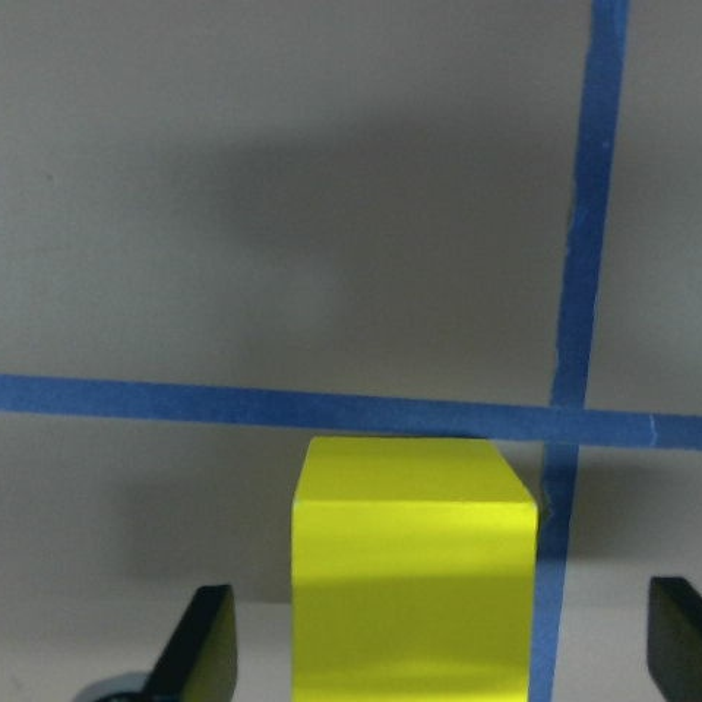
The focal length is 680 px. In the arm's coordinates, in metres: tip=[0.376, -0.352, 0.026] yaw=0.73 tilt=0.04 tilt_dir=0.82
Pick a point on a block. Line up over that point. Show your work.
Block: at (414, 530)
Where the gripper would land: (436, 596)
Gap right in the image: about -0.007 m
Gap up in the image: about 0.027 m
Image right, in the arm's axes = (cos(yaw), sin(yaw)) = (cos(0.73), sin(0.73)) = (0.745, 0.667)
Image up, in the arm's axes = (-sin(yaw), cos(yaw)) = (-0.667, 0.745)
Move = gap right * image right + gap up * image up = -0.007 * (0.745, 0.667) + 0.027 * (-0.667, 0.745) = (-0.023, 0.015) m
Goal = tip + move = (0.376, -0.352) + (-0.023, 0.015) = (0.353, -0.337) m
Distance to move = sqrt((-0.023)^2 + 0.015^2) = 0.027 m
Lined up already (within 0.02 m)? 0.027 >= 0.02, so no
